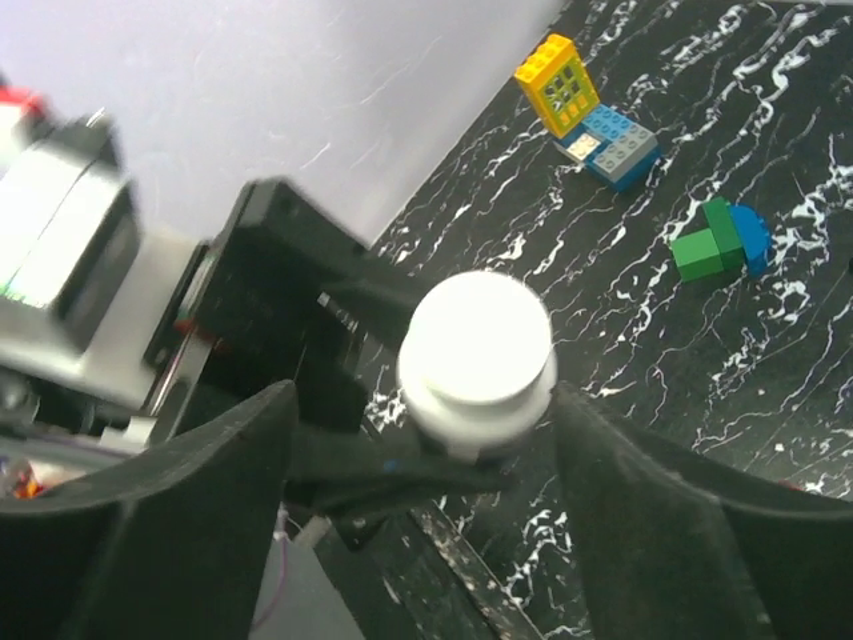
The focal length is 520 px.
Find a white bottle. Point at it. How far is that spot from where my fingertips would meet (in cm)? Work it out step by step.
Where the fingertips would meet: pixel (421, 395), depth ≈ 14.9 cm
White bottle: pixel (477, 360), depth ≈ 14.3 cm
Forward = object depth − fingertip depth = 14.3 − 14.9 = -0.6 cm
Right of the fingertips ≈ 1.5 cm
Down from the fingertips ≈ -1.0 cm
Total distance = √(forward² + right² + down²) = √((-0.6)² + 1.5² + (-1.0)²) = 1.9 cm
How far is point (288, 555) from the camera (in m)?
0.667
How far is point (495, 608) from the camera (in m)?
0.500
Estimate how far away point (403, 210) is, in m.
0.835
